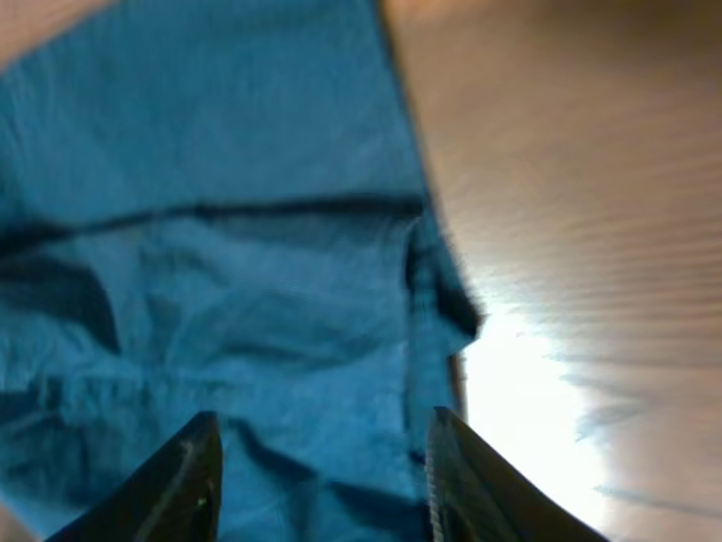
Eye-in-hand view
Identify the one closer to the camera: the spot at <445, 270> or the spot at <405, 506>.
spot at <445, 270>
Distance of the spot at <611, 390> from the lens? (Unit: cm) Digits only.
22.5
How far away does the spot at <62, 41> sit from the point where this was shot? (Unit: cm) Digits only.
28.7
